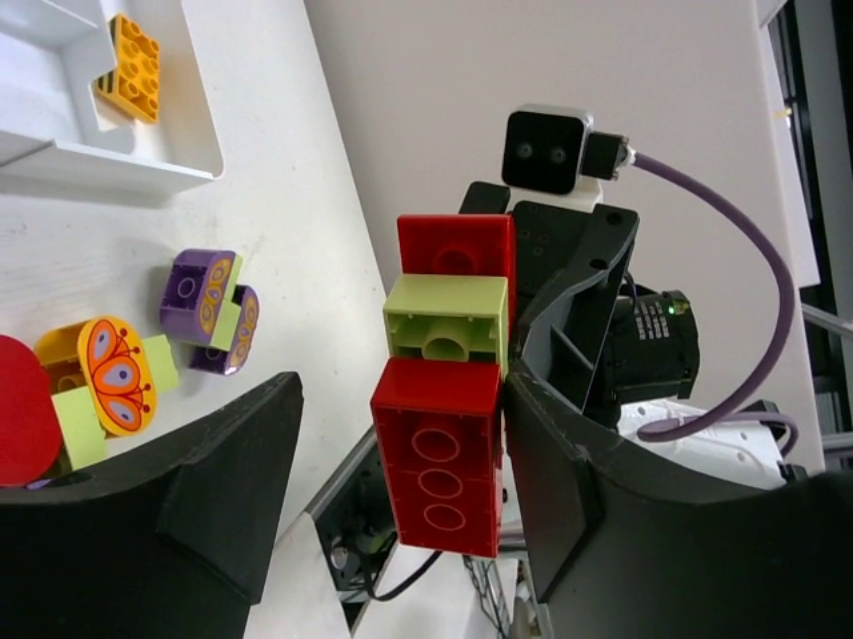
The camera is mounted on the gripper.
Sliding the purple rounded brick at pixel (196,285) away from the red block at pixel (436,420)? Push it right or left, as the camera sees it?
Left.
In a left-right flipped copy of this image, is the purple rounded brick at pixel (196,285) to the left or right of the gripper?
Right.
